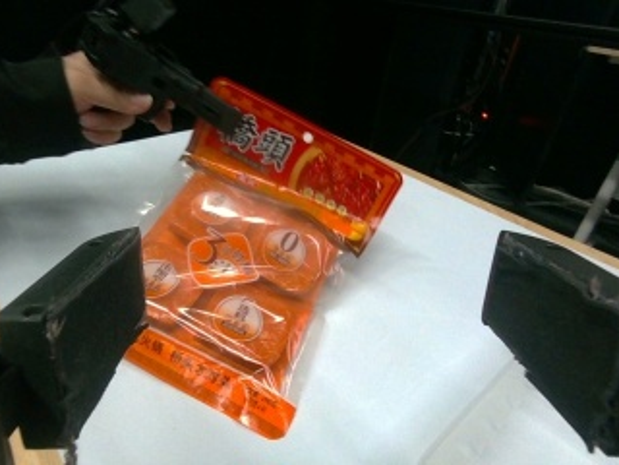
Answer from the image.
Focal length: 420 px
Between the point at (68, 276) and the point at (380, 423), the one more in the foreground is the point at (68, 276).
The distance from the camera to the point at (501, 186) is 213.0 cm.
The photo places the point at (28, 390) at a depth of 5.9 cm.
When the point at (563, 181) and the point at (294, 144) are compared by camera distance, the farther is the point at (563, 181).
The distance from the camera to the point at (45, 248) comes out to 37.4 cm.
